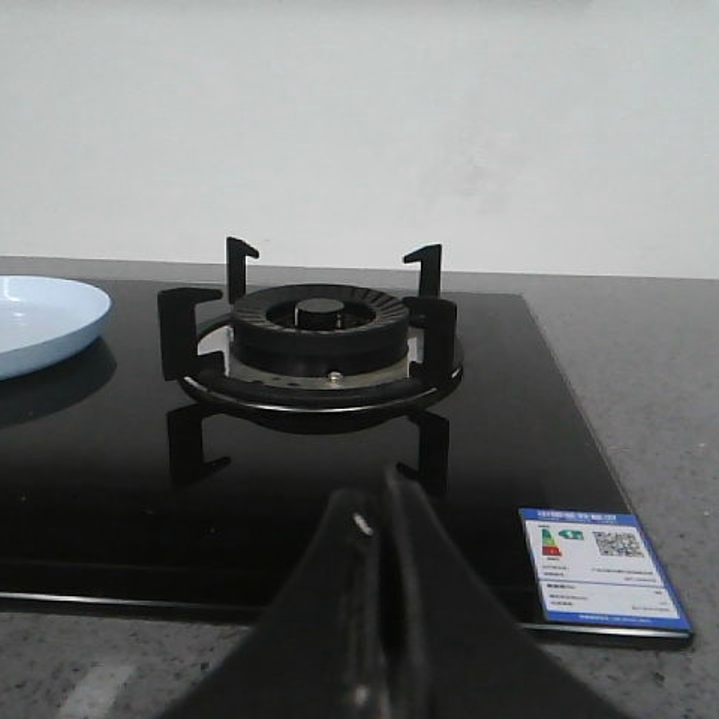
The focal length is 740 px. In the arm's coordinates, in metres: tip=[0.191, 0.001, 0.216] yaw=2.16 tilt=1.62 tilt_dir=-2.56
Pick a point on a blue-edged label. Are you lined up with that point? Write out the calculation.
Blue-edged label: at (604, 566)
Spot straight below the gripper: below the image
Offset right in the image ≈ 0.081 m
Offset up in the image ≈ 0.128 m
Image right, in the arm's axes = (cos(yaw), sin(yaw)) = (cos(2.16), sin(2.16)) = (-0.556, 0.831)
Image up, in the arm's axes = (-sin(yaw), cos(yaw)) = (-0.831, -0.556)
Move = offset right × image right + offset up × image up = 0.081 × (-0.556, 0.831) + 0.128 × (-0.831, -0.556) = (-0.151, -0.004) m
New position = tip + move = (0.191, 0.001) + (-0.151, -0.004) = (0.040, -0.003) m
Length of the move = √((-0.151)² + (-0.004)²) = 0.151 m
Lined up (within 0.02 m)? 0.151 ≥ 0.02, so no
